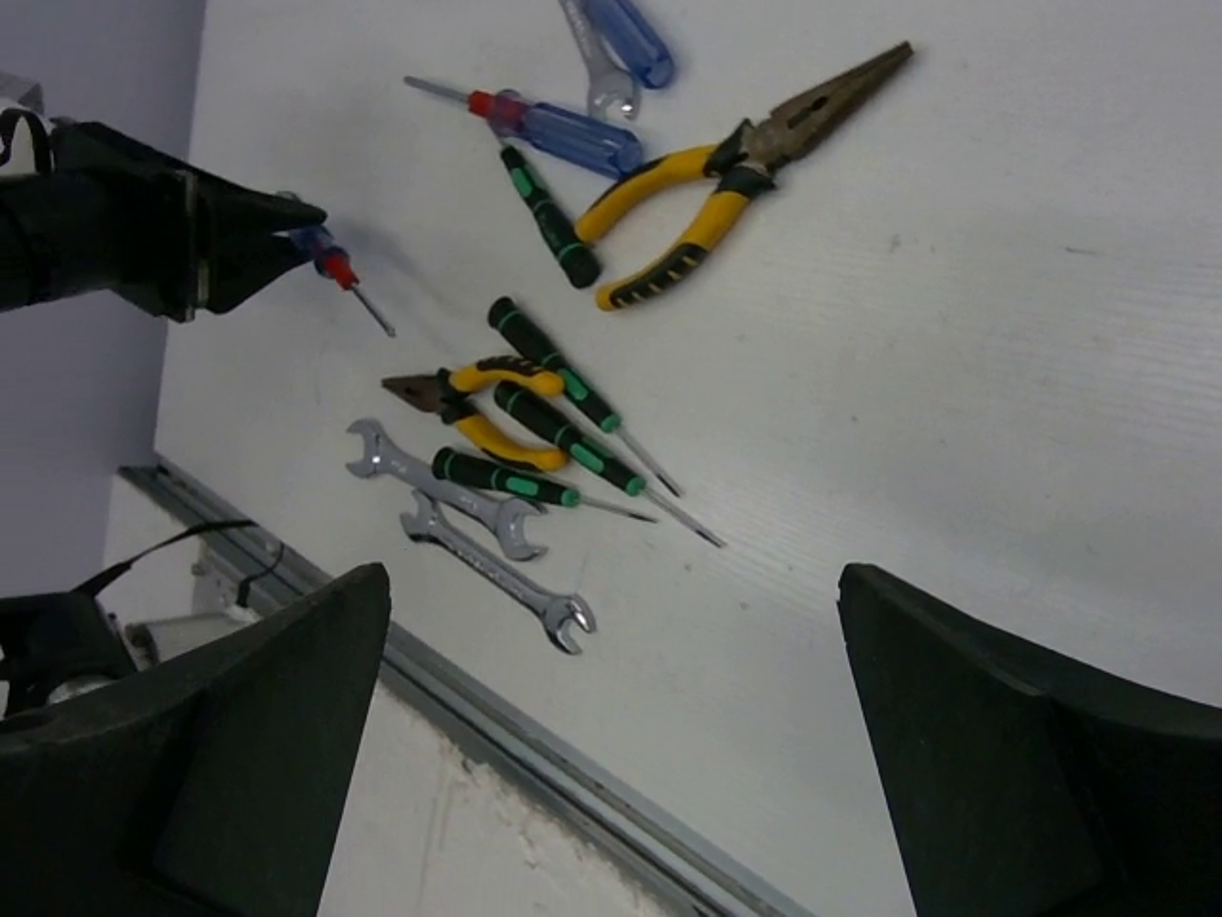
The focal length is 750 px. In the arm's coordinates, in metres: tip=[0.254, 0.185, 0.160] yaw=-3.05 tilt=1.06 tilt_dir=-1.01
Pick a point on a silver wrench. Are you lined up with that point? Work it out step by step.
Silver wrench: at (613, 86)
Spot straight below the gripper: (900, 540)
Error right in the image ≈ -0.129 m
Error up in the image ≈ 0.218 m
Image right, in the arm's axes = (cos(yaw), sin(yaw)) = (cos(-3.05), sin(-3.05)) = (-0.996, -0.091)
Image up, in the arm's axes = (-sin(yaw), cos(yaw)) = (0.091, -0.996)
Move = error right × image right + error up × image up = -0.129 × (-0.996, -0.091) + 0.218 × (0.091, -0.996) = (0.148, -0.205) m
New position = tip + move = (0.254, 0.185) + (0.148, -0.205) = (0.402, -0.020) m
Length of the move = √(0.148² + (-0.205)²) = 0.253 m
Lined up (within 0.02 m)? 0.253 ≥ 0.02, so no
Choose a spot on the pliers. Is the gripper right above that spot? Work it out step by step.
Pliers: at (757, 151)
Spot straight below the gripper: (900, 540)
Error right in the image ≈ -0.048 m
Error up in the image ≈ 0.157 m
Image right, in the arm's axes = (cos(yaw), sin(yaw)) = (cos(-3.05), sin(-3.05)) = (-0.996, -0.091)
Image up, in the arm's axes = (-sin(yaw), cos(yaw)) = (0.091, -0.996)
Move = error right × image right + error up × image up = -0.048 × (-0.996, -0.091) + 0.157 × (0.091, -0.996) = (0.062, -0.152) m
New position = tip + move = (0.254, 0.185) + (0.062, -0.152) = (0.316, 0.033) m
Length of the move = √(0.062² + (-0.152)²) = 0.164 m
Lined up (within 0.02 m)? 0.164 ≥ 0.02, so no
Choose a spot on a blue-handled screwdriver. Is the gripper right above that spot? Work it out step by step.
Blue-handled screwdriver: at (575, 138)
Spot straight below the gripper: (900, 540)
Error right in the image ≈ -0.146 m
Error up in the image ≈ 0.193 m
Image right, in the arm's axes = (cos(yaw), sin(yaw)) = (cos(-3.05), sin(-3.05)) = (-0.996, -0.091)
Image up, in the arm's axes = (-sin(yaw), cos(yaw)) = (0.091, -0.996)
Move = error right × image right + error up × image up = -0.146 × (-0.996, -0.091) + 0.193 × (0.091, -0.996) = (0.163, -0.179) m
New position = tip + move = (0.254, 0.185) + (0.163, -0.179) = (0.417, 0.006) m
Length of the move = √(0.163² + (-0.179)²) = 0.242 m
Lined up (within 0.02 m)? 0.242 ≥ 0.02, so no
